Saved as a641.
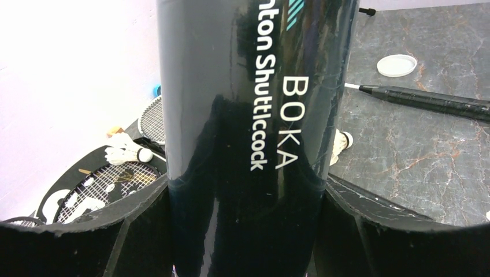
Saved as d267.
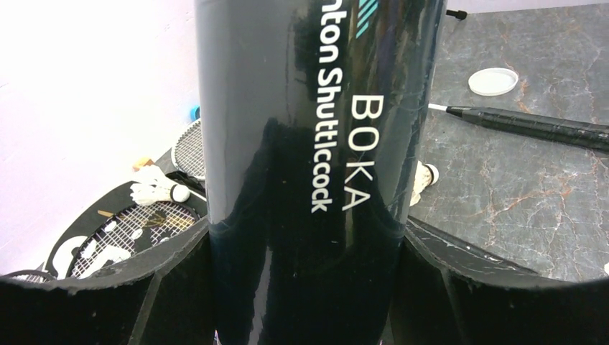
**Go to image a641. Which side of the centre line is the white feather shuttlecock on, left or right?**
left

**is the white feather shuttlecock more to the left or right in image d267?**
left

